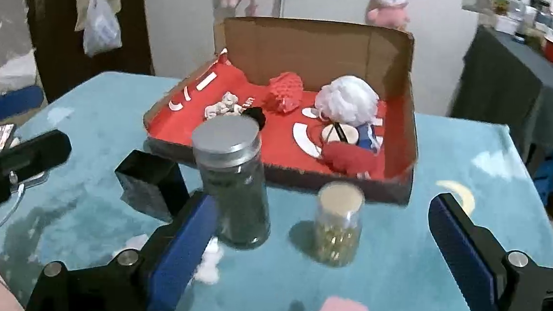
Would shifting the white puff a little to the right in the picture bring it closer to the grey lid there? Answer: no
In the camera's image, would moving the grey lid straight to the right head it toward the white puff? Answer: yes
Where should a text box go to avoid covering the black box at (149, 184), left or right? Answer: right
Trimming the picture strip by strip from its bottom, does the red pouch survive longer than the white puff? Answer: no
